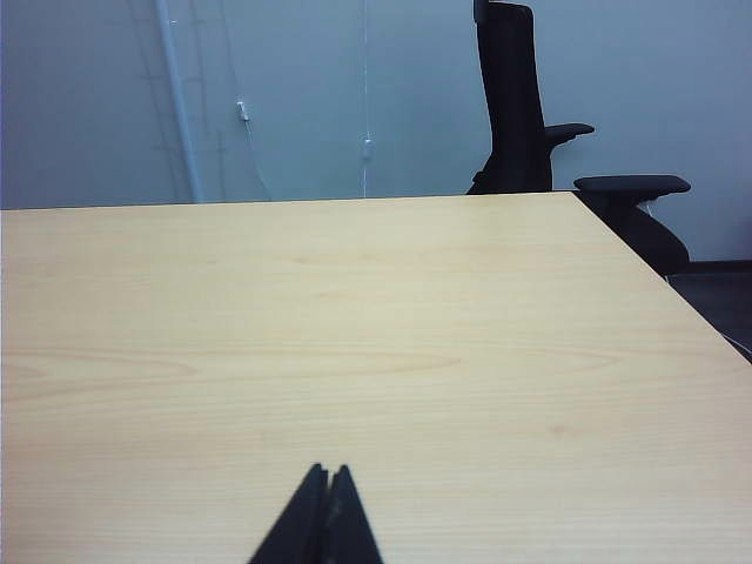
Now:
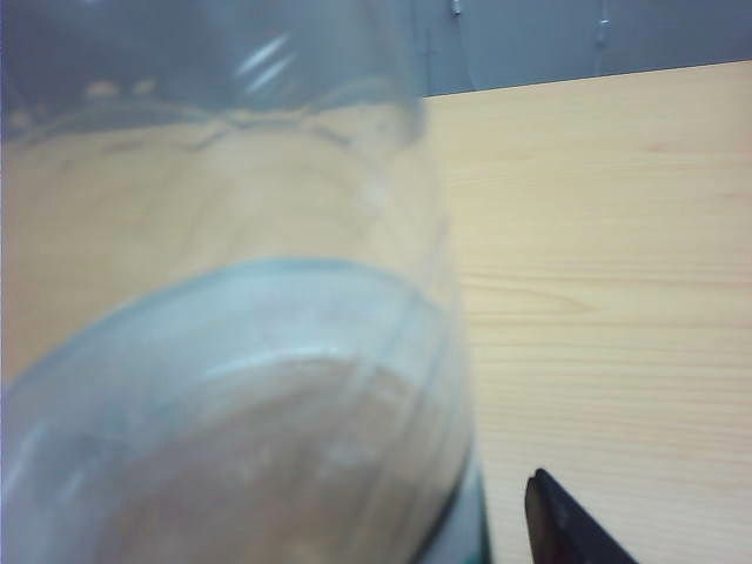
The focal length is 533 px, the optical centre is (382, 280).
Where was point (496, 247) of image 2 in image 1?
[158, 332]
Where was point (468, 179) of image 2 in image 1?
[163, 278]
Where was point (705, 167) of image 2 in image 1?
[320, 276]
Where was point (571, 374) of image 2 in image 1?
[164, 415]
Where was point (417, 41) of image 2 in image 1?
[210, 139]
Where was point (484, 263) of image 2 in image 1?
[144, 344]
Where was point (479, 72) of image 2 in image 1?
[268, 171]
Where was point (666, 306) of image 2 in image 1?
[245, 369]
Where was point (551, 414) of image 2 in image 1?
[139, 441]
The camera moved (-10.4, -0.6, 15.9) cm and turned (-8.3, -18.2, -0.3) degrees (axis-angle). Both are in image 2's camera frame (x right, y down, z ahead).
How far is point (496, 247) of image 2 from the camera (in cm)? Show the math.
Same point in image 1: (158, 332)
Lens distortion: small
Without the rotation = (158, 332) rotated by (8.3, 18.2, 0.3) degrees = (340, 252)
Disparity in x = 340 - 496 = -156 px
Pixels from centre = 340 - 382 = -42 px
Depth = (focal length · move right - pixels from centre · move ahead) / disparity = (533 · (-10.4) - (-42) · 15.9) / (-156) = (-5543.2 - (-667.8)) / (-156) = -4875.4 / (-156) = 31.3 cm
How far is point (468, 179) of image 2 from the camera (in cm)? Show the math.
Same point in image 1: (163, 278)
Lens distortion: small
Without the rotation = (163, 278) rotated by (8.3, 18.2, 0.3) degrees = (343, 202)
Disparity in x = 343 - 468 = -125 px
Pixels from centre = 343 - 382 = -39 px
Depth = (focal length · move right - pixels from centre · move ahead) / disparity = (533 · (-10.4) - (-39) · 15.9) / (-125) = (-5543.2 - (-620.1)) / (-125) = -4923.1 / (-125) = 39.4 cm
